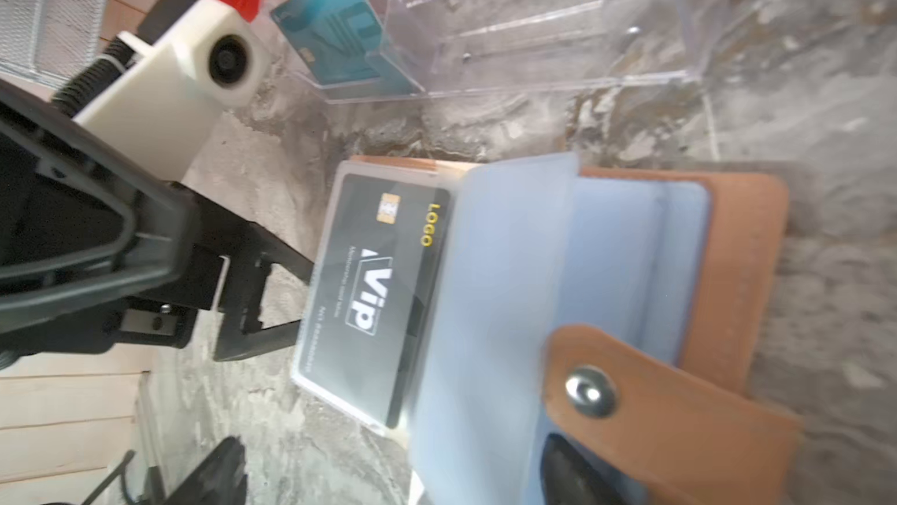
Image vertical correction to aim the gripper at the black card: up
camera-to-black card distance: 15 cm
